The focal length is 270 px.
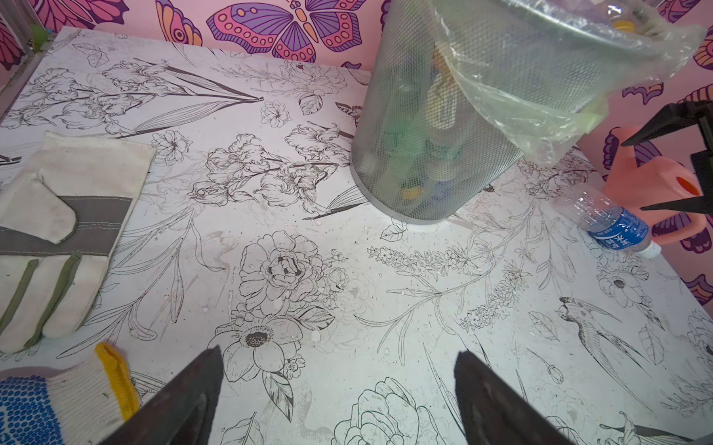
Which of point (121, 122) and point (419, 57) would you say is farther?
point (121, 122)

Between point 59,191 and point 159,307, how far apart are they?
190 millimetres

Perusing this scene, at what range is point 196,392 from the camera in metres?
0.075

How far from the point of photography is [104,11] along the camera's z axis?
437 mm

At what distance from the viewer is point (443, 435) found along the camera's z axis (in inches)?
12.00

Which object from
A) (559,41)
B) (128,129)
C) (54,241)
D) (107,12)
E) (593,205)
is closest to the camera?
(559,41)

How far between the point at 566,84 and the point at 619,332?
42.6 cm

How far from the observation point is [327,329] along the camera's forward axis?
1.053 ft

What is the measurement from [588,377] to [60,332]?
0.629 metres

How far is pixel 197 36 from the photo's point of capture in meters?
0.501

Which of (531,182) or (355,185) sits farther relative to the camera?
(531,182)

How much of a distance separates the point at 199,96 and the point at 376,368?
481 millimetres

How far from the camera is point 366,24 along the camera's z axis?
0.550 metres

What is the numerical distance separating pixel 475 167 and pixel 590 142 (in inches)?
25.28

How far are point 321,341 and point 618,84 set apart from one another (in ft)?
1.160

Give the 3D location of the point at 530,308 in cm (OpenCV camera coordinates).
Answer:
(26.0, 12.1, 42.2)

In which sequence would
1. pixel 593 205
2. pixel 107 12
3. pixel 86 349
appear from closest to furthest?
pixel 86 349 → pixel 107 12 → pixel 593 205

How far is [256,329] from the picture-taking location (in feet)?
0.979

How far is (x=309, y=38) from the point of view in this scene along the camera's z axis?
1.799ft

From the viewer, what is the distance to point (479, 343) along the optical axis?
370mm

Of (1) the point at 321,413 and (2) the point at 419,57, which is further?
(1) the point at 321,413

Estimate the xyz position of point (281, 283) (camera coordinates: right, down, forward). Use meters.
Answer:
(-0.096, 0.071, 0.331)

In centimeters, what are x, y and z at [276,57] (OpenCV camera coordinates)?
(-17.4, -33.7, 55.9)
